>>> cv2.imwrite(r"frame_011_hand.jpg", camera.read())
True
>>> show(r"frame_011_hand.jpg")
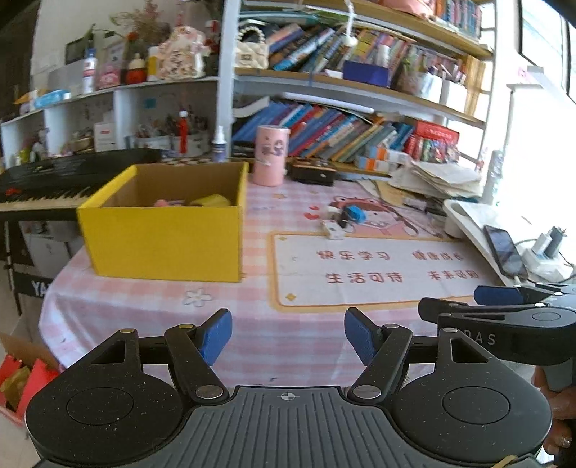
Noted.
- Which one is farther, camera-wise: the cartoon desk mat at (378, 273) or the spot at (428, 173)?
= spot at (428, 173)
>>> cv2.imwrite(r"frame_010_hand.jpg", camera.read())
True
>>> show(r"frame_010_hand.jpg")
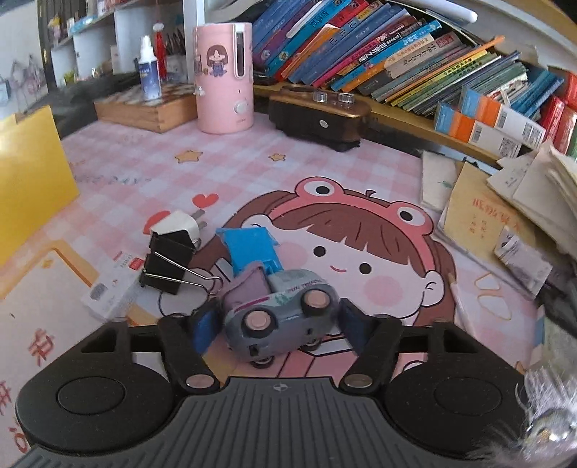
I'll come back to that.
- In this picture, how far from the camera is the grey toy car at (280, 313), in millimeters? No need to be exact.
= 106
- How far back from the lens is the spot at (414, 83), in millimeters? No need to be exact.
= 335
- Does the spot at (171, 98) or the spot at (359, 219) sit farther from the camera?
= spot at (171, 98)
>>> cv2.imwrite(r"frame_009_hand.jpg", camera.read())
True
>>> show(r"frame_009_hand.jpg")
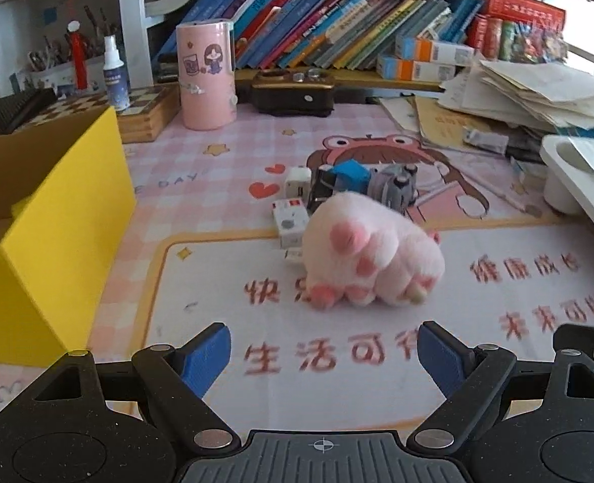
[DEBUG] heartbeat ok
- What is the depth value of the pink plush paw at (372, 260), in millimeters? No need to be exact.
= 244
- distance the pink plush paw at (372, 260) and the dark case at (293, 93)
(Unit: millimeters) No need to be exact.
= 392
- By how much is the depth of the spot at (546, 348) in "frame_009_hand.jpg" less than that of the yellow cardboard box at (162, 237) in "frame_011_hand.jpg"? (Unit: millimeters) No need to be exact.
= 79
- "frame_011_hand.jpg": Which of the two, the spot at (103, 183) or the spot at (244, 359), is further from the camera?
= spot at (103, 183)
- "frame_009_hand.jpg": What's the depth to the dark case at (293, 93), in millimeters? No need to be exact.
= 549
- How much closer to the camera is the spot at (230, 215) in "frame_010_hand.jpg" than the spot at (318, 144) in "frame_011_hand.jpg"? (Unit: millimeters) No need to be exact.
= 625
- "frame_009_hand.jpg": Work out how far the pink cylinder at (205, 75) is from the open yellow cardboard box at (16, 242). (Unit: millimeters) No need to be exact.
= 387
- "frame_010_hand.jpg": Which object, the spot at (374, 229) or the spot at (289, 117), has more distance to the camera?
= spot at (289, 117)
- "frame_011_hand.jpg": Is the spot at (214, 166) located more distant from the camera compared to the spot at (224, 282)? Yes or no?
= yes
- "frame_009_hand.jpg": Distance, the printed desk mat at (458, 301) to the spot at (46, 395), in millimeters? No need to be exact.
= 285
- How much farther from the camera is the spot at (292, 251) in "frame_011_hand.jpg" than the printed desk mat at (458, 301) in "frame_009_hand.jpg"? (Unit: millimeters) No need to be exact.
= 175
